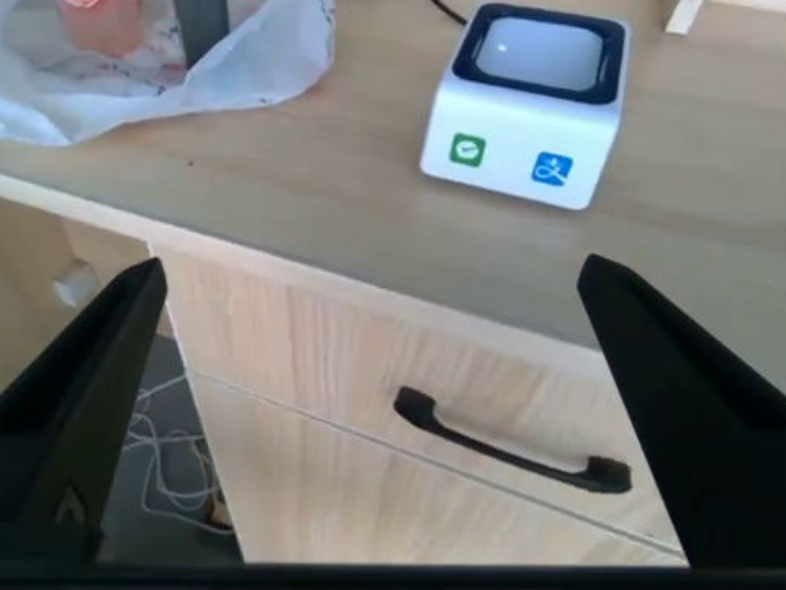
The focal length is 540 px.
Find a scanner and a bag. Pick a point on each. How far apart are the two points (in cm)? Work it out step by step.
Scanner: pixel (528, 102), depth ≈ 27.4 cm
Bag: pixel (110, 66), depth ≈ 38.7 cm
Difference in the image plane ≈ 27.1 cm
Depth difference = 38.7 - 27.4 = 11.3 cm
Total distance = √(difference in the image plane² + depth difference²) = √(27.1² + 11.3²) = 29.4 cm
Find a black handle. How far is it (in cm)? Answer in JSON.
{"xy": [511, 454], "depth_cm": 30.6}
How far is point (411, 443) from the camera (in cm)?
36.9
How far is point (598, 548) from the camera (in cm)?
39.3
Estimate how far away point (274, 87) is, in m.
0.35
